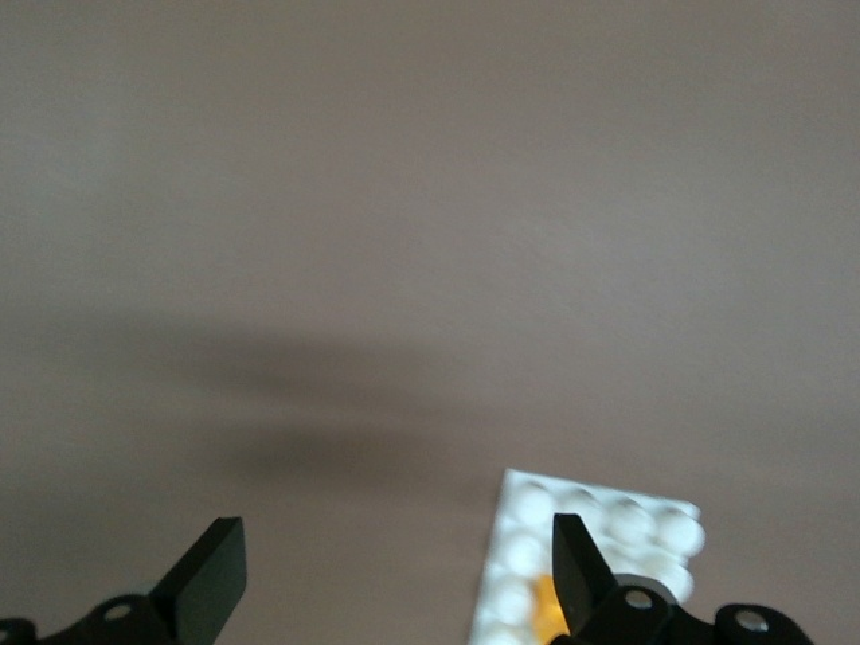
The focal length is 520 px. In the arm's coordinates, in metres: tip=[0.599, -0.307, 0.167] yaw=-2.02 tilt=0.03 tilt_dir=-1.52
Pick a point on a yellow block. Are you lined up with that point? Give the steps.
Yellow block: at (543, 605)
Where the gripper would land: (411, 404)
Offset right in the image ≈ 0.083 m
Offset up in the image ≈ -0.129 m
Image right, in the arm's axes = (cos(yaw), sin(yaw)) = (cos(-2.02), sin(-2.02)) = (-0.434, -0.901)
Image up, in the arm's axes = (-sin(yaw), cos(yaw)) = (0.901, -0.434)
Move = offset right × image right + offset up × image up = 0.083 × (-0.434, -0.901) + (-0.129) × (0.901, -0.434) = (-0.152, -0.019) m
Goal = tip + move = (0.599, -0.307) + (-0.152, -0.019) = (0.447, -0.326) m
Distance to move = √((-0.152)² + (-0.019)²) = 0.153 m
Lined up (within 0.02 m)? 0.153 ≥ 0.02, so no
